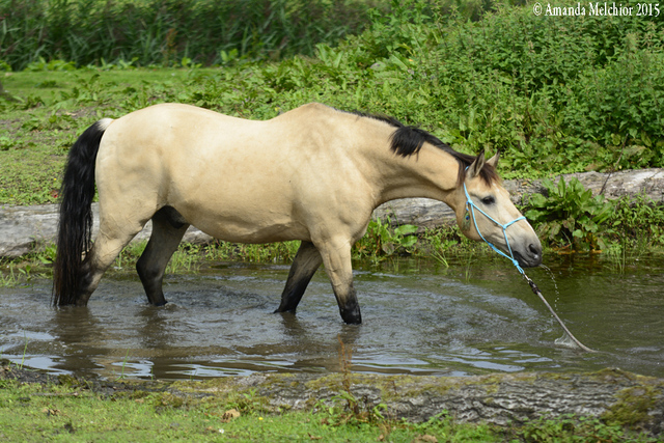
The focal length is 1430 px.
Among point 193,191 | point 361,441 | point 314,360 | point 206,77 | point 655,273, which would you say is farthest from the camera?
point 206,77

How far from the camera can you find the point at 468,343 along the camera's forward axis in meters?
10.2

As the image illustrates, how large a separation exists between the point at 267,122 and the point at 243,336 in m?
1.92

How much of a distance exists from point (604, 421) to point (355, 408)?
1.17 m

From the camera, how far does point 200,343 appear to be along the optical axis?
1021 centimetres

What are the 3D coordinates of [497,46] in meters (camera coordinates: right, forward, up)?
(2.48, 21.44, 2.63)

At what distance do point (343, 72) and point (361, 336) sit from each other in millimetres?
13031

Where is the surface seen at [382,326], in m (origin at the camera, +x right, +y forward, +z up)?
(0.40, 11.23, -0.82)

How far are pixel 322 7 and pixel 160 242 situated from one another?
1916 centimetres

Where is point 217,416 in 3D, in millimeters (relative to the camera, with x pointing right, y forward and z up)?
(-544, 6785, -926)

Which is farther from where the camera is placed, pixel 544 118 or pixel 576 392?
pixel 544 118

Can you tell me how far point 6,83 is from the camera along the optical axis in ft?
83.3

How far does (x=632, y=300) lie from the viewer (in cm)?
1230

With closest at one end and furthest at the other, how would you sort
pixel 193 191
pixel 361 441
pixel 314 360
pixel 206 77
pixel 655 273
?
1. pixel 361 441
2. pixel 314 360
3. pixel 193 191
4. pixel 655 273
5. pixel 206 77

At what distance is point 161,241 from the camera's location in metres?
12.8

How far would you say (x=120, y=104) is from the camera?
21.9 meters

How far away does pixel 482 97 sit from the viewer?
2016cm

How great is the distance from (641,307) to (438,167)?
2307mm

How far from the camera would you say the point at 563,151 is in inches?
734

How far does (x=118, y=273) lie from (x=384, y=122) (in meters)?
4.81

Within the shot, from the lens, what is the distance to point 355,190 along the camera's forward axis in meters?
10.8

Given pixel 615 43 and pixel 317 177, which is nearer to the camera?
pixel 317 177

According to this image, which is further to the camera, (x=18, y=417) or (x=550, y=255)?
(x=550, y=255)
